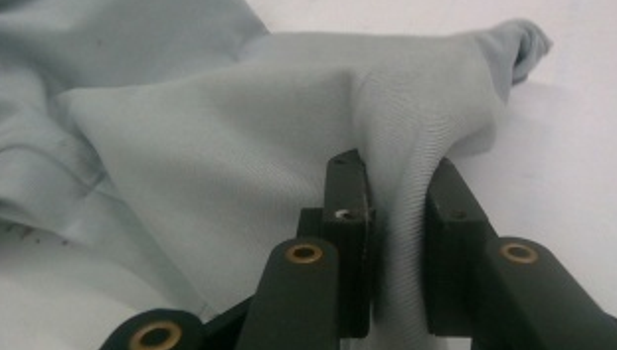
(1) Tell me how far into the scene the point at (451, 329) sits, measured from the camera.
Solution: 7.4cm.
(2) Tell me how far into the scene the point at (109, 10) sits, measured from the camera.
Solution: 21.0cm.
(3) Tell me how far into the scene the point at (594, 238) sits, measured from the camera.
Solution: 13.9cm.
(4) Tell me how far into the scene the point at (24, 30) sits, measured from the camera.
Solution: 20.2cm.
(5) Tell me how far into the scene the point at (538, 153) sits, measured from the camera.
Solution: 17.0cm.
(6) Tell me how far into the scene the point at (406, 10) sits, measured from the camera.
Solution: 28.0cm.
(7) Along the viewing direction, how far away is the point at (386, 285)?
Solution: 8.1cm.
